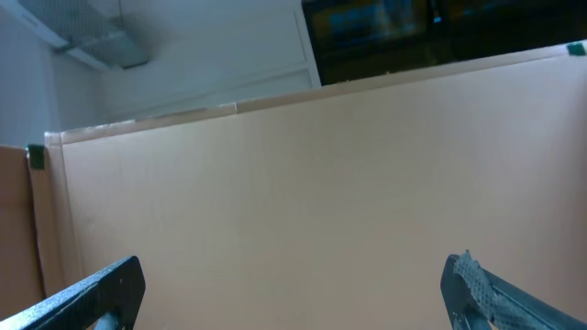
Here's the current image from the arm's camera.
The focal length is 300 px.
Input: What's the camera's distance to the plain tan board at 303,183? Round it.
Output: Close to 80 cm.
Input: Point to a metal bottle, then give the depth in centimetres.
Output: I can't spot any metal bottle.
